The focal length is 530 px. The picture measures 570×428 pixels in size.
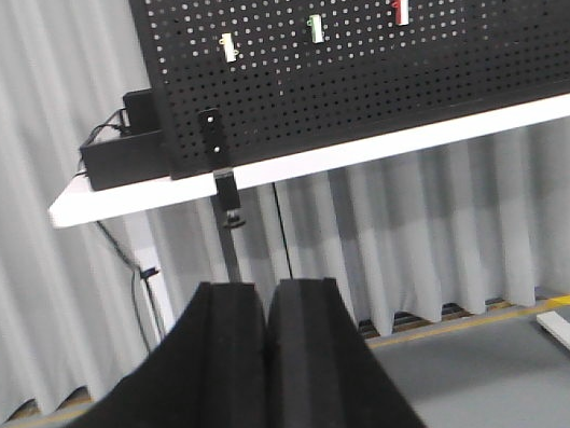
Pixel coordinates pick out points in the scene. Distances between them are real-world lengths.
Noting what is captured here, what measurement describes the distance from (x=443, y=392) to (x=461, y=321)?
317 mm

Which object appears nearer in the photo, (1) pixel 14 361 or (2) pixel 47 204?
(2) pixel 47 204

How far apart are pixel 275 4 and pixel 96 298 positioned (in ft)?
3.898

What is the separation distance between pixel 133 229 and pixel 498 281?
4.119 feet

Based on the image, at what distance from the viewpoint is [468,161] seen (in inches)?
62.86

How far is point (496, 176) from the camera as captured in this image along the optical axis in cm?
163.4

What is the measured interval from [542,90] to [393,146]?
0.833 feet

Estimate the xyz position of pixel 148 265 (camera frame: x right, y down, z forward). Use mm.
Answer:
(-271, 103, 1056)

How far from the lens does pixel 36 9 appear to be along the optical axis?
4.320 ft

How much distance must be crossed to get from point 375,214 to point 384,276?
8.29 inches

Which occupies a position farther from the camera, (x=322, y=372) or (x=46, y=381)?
(x=46, y=381)

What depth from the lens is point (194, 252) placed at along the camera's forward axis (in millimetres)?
1579

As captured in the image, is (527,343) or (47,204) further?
(527,343)

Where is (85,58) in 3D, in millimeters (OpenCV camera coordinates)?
(-539, -420, 1403)

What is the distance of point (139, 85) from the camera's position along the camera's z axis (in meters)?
1.414

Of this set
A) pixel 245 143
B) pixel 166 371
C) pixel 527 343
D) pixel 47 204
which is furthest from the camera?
pixel 527 343

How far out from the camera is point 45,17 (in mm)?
1335

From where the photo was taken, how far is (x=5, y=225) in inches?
59.27

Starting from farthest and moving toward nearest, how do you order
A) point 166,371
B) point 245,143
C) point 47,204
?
point 47,204 → point 245,143 → point 166,371

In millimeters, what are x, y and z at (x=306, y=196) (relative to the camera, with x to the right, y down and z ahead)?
(65, -51, 1559)

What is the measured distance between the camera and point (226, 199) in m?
0.766

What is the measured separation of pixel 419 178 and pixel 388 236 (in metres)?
0.211

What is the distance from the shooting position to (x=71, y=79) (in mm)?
1407
